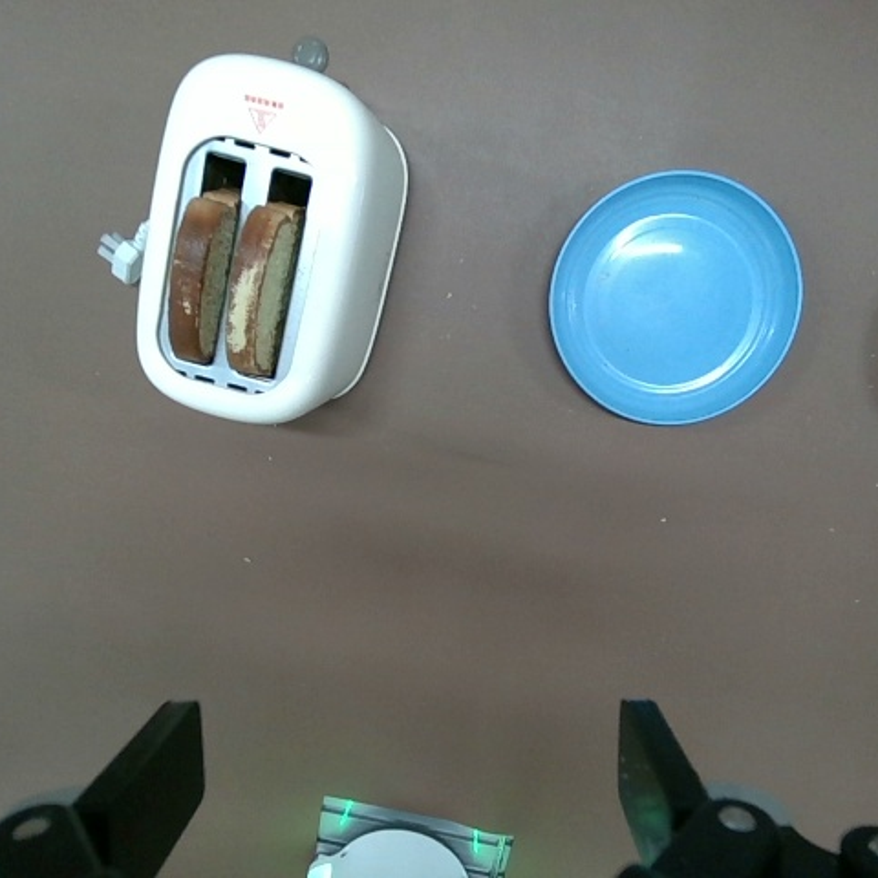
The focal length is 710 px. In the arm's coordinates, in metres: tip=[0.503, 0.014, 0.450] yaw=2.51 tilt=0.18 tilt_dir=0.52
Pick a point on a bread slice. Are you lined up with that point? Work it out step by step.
Bread slice: pixel (262, 264)
Spot straight below the gripper: (484, 384)
Gap right in the picture ~ -0.118 m
Gap up in the picture ~ 0.103 m
Picture right, in the arm's axes = (cos(yaw), sin(yaw)) = (cos(2.51), sin(2.51)) = (-0.807, 0.590)
Picture up, in the arm's axes = (-sin(yaw), cos(yaw)) = (-0.590, -0.807)
Move = gap right * picture right + gap up * picture up = -0.118 * (-0.807, 0.590) + 0.103 * (-0.590, -0.807) = (0.034, -0.153) m
New position = tip + move = (0.503, 0.014) + (0.034, -0.153) = (0.537, -0.139) m
Length of the move = sqrt(0.034**2 + (-0.153)**2) = 0.157 m
Lined up (within 0.02 m)? 0.157 >= 0.02, so no
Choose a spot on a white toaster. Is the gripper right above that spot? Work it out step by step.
White toaster: pixel (266, 128)
Spot straight below the gripper: (484, 384)
Gap right in the picture ~ -0.122 m
Gap up in the picture ~ 0.182 m
Picture right, in the arm's axes = (cos(yaw), sin(yaw)) = (cos(2.51), sin(2.51)) = (-0.807, 0.590)
Picture up, in the arm's axes = (-sin(yaw), cos(yaw)) = (-0.590, -0.807)
Move = gap right * picture right + gap up * picture up = -0.122 * (-0.807, 0.590) + 0.182 * (-0.590, -0.807) = (-0.009, -0.219) m
New position = tip + move = (0.503, 0.014) + (-0.009, -0.219) = (0.494, -0.205) m
Length of the move = sqrt((-0.009)**2 + (-0.219)**2) = 0.219 m
Lined up (within 0.02 m)? 0.219 >= 0.02, so no
